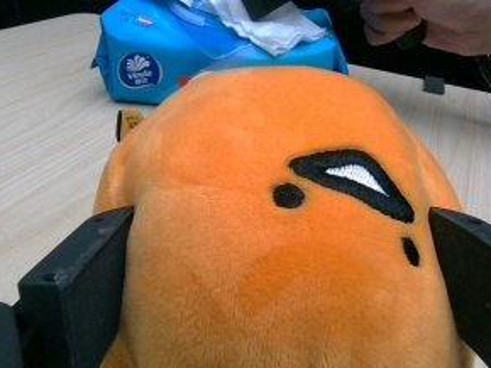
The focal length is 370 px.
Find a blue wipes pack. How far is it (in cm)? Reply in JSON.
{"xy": [168, 41], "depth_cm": 28.1}
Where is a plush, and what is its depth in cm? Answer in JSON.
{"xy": [280, 182], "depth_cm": 7.9}
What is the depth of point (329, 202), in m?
0.08
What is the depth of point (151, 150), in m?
0.09
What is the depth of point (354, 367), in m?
0.07
